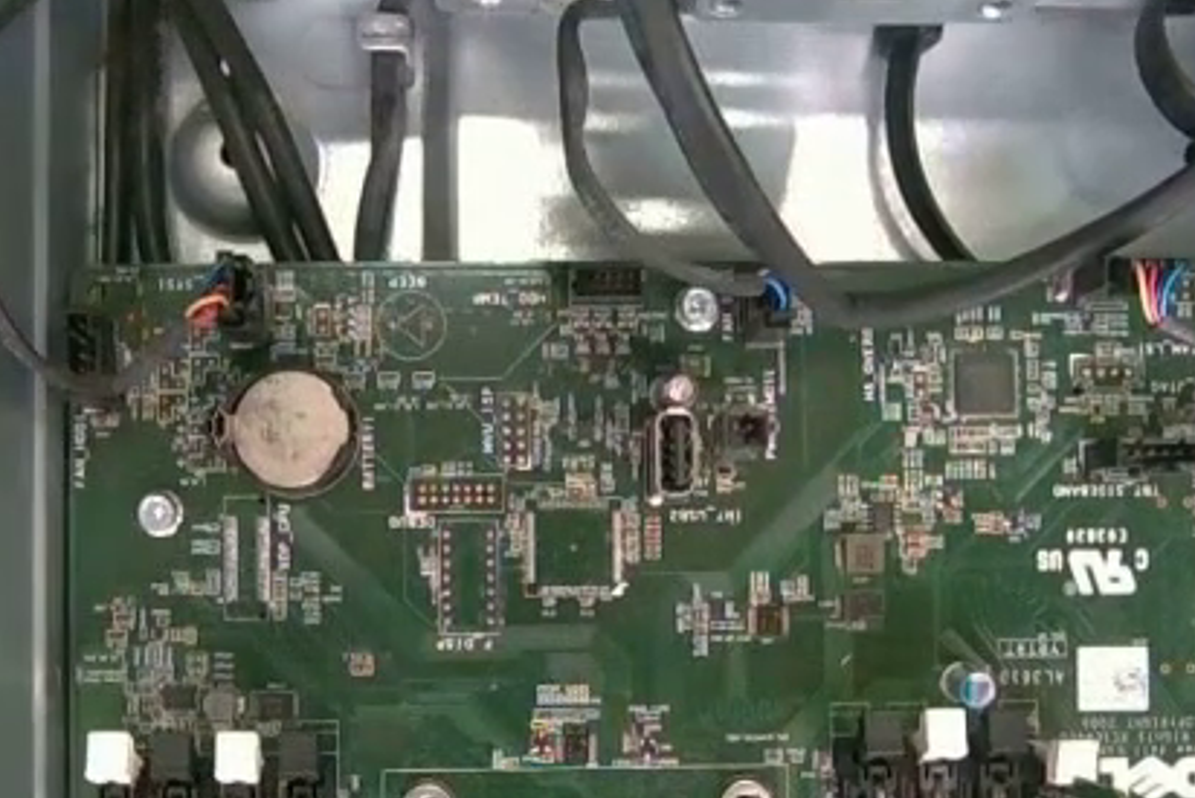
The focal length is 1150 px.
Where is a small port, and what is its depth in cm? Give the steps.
Position in the image: (674, 451)
Endpoints: (674, 410), (674, 494)
Size in pixels = 494 − 410 = 84 px
Real size ≈ 1.4 cm
Depth = focal length × real size / size in pixels = 1150 × 1.4 / 84 = 19.2 cm
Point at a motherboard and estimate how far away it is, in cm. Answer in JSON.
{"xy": [990, 680], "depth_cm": 19.7}
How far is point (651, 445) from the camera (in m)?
0.197
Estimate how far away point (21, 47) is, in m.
0.188
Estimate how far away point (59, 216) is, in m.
0.202
